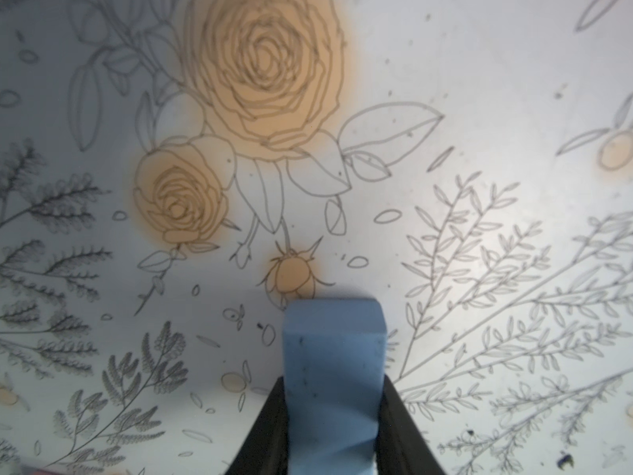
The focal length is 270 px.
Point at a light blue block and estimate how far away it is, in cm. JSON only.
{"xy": [334, 332], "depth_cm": 7.2}
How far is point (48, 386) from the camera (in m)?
0.106
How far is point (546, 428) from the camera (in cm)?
9.8
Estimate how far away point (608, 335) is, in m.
0.083
